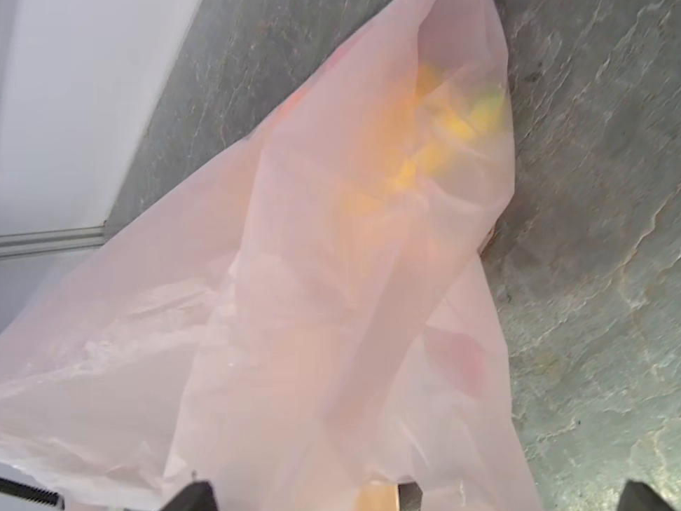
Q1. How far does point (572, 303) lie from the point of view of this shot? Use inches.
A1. approx. 11.4 inches

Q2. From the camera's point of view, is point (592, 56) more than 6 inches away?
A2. yes

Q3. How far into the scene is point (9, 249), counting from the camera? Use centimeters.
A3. approx. 95.3 centimeters

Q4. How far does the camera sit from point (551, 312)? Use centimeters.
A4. approx. 30.0 centimeters

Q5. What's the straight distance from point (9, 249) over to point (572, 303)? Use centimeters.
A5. approx. 98.9 centimeters

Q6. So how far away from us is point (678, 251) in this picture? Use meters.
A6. approx. 0.238 meters

